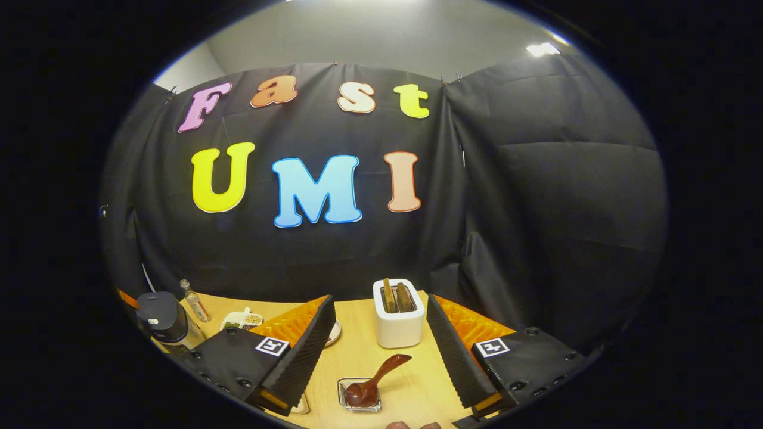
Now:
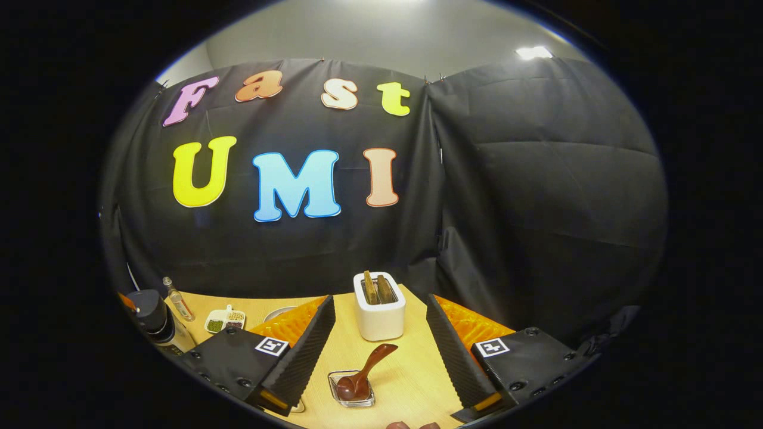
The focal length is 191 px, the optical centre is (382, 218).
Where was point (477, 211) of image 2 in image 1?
[501, 215]
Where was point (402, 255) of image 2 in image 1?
[424, 261]
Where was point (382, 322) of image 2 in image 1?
[399, 330]
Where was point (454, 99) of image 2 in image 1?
[473, 99]
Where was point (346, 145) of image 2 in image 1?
[366, 150]
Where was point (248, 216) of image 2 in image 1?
[269, 222]
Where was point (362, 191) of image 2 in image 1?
[384, 196]
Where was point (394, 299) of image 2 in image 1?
[413, 307]
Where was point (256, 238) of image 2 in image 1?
[276, 243]
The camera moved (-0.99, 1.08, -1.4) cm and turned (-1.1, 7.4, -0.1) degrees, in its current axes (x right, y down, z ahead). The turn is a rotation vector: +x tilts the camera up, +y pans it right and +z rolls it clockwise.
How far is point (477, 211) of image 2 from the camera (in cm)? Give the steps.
In image 1: (501, 215)
Lens distortion: too large to triangulate
Depth by eye ≈ 80.0 cm
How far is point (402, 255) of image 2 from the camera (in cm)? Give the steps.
In image 1: (424, 261)
Lens distortion: small
With the camera's turn undone = (424, 261) rotated by (1.1, -7.4, 0.1) degrees = (399, 256)
Disparity in x = 399 − 402 = -3 px, too small to triangulate
Depth by eye ≈ 93.6 cm
